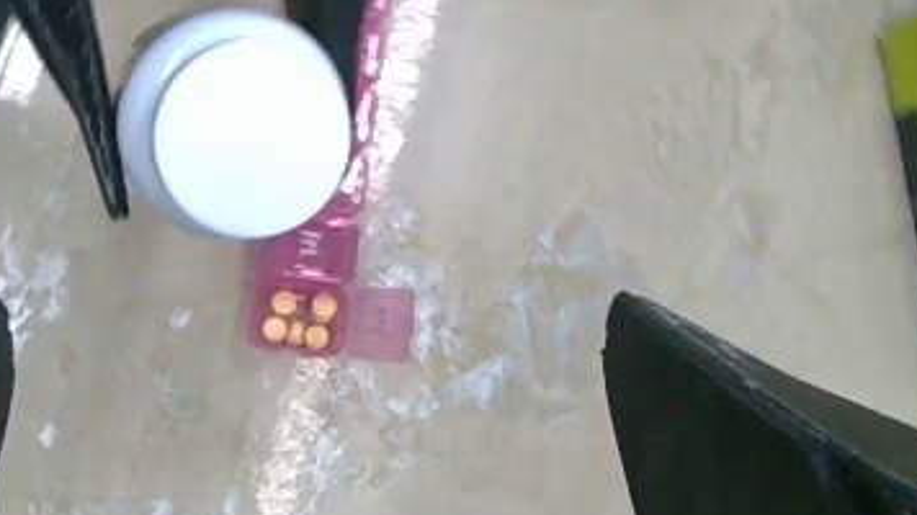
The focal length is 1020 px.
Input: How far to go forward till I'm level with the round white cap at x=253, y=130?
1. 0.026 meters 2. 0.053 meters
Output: 2
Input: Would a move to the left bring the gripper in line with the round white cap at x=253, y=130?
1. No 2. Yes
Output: 2
